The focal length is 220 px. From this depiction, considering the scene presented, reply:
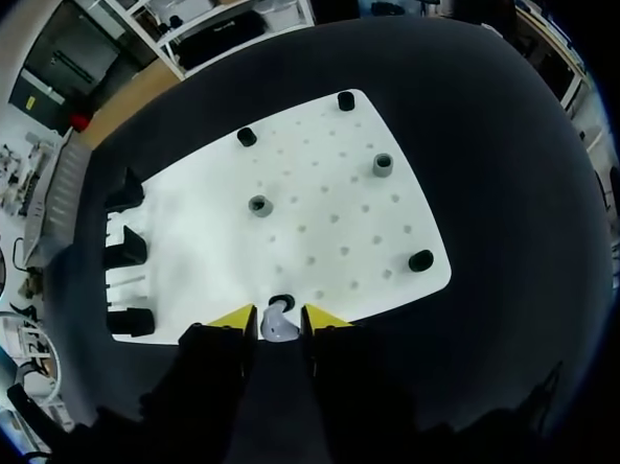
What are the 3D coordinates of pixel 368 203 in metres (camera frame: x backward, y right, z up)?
(-0.129, 0.035, 0.017)

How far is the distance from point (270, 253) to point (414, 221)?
3.51 inches

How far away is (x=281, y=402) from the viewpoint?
0.112 metres

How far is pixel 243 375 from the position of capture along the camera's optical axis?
0.220 feet

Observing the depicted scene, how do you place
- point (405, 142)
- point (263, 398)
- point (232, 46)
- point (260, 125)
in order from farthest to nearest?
point (232, 46), point (260, 125), point (405, 142), point (263, 398)

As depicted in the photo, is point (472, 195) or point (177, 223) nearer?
point (472, 195)

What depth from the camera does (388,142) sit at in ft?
0.448

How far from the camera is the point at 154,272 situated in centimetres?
14.7

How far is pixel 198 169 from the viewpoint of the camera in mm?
163

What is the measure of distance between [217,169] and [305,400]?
0.178 m

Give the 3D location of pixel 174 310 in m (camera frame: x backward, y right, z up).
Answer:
(-0.136, -0.100, -0.061)

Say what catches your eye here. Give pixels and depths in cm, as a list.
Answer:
- earbud (275, 323): 8.8 cm

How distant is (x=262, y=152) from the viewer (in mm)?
153

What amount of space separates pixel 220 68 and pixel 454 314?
349 millimetres

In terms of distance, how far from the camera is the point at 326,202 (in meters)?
0.134

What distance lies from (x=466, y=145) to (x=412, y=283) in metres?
0.115

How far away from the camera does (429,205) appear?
0.413ft

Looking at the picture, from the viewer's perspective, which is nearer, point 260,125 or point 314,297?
point 314,297
